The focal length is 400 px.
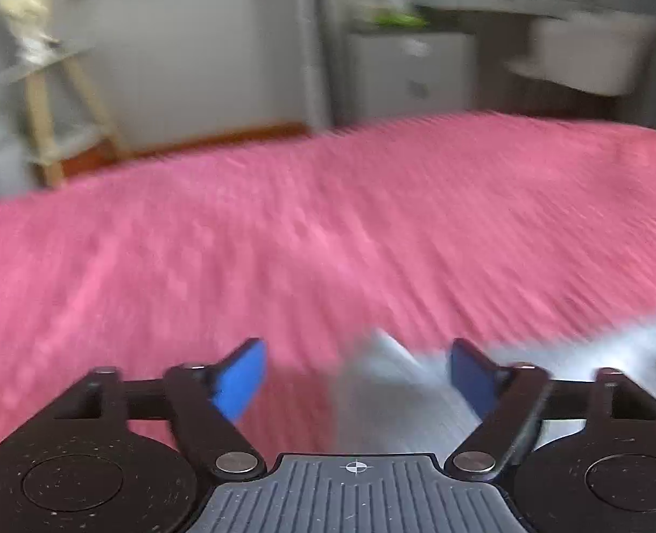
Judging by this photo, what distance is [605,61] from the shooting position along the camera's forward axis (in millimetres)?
910

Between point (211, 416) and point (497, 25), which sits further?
point (497, 25)

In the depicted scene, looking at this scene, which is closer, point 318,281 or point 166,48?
point 318,281

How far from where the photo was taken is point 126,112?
63.63 inches

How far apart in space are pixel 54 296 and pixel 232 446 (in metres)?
0.317

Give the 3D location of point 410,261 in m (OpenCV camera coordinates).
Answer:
(0.057, -0.003, 0.272)

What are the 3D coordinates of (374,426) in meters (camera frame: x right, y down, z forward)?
(0.021, 0.076, 0.178)

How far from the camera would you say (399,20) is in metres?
1.183

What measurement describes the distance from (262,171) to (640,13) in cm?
127.1

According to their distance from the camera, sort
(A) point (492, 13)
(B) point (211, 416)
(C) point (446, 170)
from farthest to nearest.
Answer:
1. (A) point (492, 13)
2. (C) point (446, 170)
3. (B) point (211, 416)

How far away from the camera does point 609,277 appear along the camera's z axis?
234 millimetres

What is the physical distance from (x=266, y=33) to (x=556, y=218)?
1549 mm

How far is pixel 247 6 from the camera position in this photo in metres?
1.364

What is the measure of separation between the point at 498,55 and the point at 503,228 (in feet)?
4.047

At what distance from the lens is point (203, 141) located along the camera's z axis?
174.8cm

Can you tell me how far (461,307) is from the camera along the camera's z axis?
0.758 ft

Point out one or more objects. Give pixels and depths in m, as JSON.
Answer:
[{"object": "white chair", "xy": [585, 49], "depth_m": 0.904}, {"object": "wooden side stand", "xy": [41, 108], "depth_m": 1.243}]

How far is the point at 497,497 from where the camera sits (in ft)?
0.166
